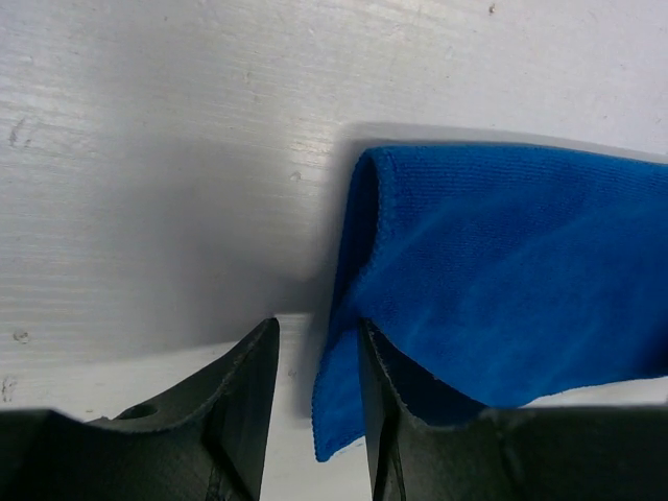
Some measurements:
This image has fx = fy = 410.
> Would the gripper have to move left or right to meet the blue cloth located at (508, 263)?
right
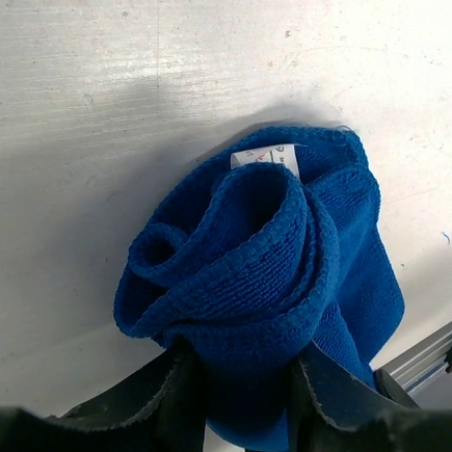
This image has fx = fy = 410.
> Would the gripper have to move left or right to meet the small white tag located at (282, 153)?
right
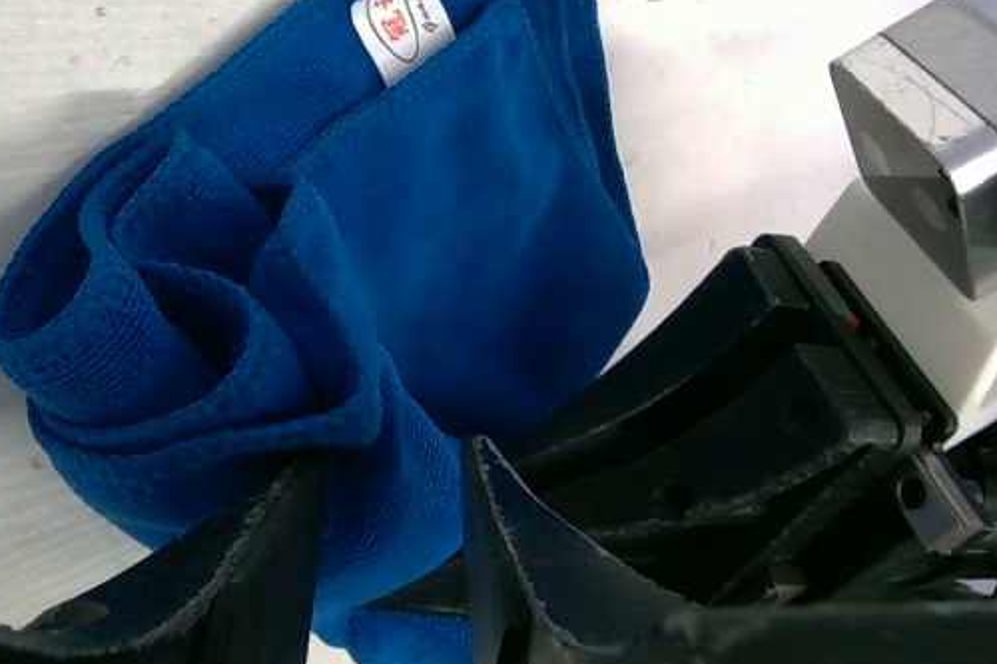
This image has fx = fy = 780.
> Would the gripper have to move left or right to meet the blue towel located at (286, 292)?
left
